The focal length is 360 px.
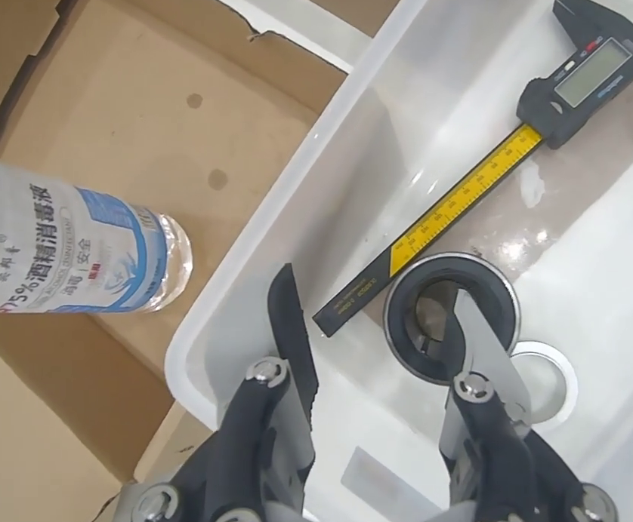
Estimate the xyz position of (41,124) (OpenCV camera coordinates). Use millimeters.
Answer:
(-210, -104, 304)

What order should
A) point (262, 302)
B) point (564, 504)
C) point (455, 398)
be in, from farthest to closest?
point (262, 302) > point (455, 398) > point (564, 504)

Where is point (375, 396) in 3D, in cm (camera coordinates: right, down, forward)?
(3.4, 7.9, 20.3)

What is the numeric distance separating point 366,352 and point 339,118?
13.2cm

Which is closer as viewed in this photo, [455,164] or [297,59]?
[297,59]

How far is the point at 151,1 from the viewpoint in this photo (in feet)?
0.82

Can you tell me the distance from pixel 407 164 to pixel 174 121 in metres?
0.16

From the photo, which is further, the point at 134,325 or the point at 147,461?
the point at 134,325

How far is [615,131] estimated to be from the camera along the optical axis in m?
0.17

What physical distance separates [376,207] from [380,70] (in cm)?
9.4

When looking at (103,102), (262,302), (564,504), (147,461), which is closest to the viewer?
(564,504)

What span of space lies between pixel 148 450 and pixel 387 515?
0.14 metres

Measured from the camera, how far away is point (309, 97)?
215 millimetres

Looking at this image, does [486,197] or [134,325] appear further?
[134,325]

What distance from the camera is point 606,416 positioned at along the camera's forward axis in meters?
0.16

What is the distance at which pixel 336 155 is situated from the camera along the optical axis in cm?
13.4

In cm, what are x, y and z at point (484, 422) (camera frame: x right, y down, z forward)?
(3.8, 3.7, 7.6)

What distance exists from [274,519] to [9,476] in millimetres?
265

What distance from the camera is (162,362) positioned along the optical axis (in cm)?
25.0

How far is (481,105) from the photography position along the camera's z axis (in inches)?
7.86

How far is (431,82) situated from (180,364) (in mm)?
158

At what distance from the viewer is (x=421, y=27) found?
125 mm

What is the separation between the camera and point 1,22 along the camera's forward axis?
0.28 metres
